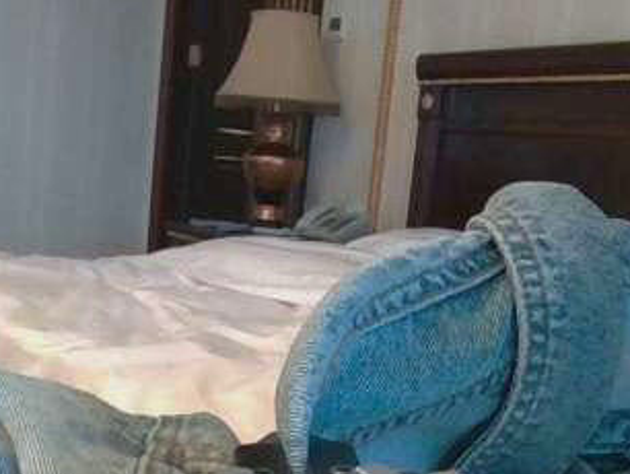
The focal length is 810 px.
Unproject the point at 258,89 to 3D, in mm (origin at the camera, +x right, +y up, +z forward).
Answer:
(-190, 478, 2661)

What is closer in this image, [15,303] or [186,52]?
[15,303]

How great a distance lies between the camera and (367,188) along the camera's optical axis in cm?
279.5

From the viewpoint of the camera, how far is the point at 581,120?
214.7 cm

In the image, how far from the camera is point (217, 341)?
972mm

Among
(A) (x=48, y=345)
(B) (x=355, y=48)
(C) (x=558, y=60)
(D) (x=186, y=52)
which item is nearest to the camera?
(A) (x=48, y=345)

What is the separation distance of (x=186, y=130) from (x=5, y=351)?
3149 millimetres

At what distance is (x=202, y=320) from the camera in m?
1.13

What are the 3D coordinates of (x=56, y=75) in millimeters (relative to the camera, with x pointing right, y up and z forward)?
(-1167, 729, 3598)

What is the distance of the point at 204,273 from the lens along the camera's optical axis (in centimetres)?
157.2

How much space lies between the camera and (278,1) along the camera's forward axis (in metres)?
3.17

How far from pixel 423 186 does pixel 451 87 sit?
0.994ft

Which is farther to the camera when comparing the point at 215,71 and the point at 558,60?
the point at 215,71

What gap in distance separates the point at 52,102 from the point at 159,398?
315.6 centimetres

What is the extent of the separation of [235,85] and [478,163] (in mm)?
850

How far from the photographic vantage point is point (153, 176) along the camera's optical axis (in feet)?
12.89

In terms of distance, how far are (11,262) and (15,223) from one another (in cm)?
230.6

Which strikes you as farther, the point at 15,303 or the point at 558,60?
the point at 558,60

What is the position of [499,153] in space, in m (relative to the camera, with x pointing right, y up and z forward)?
(0.510, 0.232, 2.341)

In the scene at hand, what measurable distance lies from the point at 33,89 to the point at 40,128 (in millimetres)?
174

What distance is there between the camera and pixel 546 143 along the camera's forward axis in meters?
2.23

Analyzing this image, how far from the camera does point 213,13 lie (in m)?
3.85

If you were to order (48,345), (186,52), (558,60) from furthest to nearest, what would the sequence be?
(186,52) → (558,60) → (48,345)
